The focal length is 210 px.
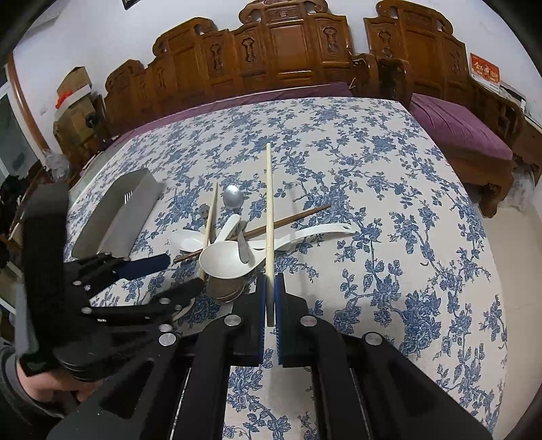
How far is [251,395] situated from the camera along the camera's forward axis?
14.2 cm

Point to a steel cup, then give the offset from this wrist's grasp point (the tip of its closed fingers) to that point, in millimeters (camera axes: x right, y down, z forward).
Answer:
(225, 288), offset (-46, 24, 74)

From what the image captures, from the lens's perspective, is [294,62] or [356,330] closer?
[356,330]

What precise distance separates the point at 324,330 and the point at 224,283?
5.86 inches

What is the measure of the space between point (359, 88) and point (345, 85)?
278 mm

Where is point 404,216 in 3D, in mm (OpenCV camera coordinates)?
(170, -16, 224)

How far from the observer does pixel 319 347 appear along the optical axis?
0.06 metres

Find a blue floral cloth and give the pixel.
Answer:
(389, 220)

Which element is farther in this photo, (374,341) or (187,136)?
(187,136)

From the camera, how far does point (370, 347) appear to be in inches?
2.38

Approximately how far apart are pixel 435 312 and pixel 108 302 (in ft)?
1.38

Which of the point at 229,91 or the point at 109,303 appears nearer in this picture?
the point at 109,303

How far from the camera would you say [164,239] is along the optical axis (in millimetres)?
284

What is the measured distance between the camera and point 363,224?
23.1 centimetres

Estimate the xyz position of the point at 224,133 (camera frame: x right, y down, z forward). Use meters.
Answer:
(-0.113, -0.233, 0.468)

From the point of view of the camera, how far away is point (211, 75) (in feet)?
3.44

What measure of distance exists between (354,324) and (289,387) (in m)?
0.08

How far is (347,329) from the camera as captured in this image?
165mm

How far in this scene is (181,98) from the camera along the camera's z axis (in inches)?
46.42
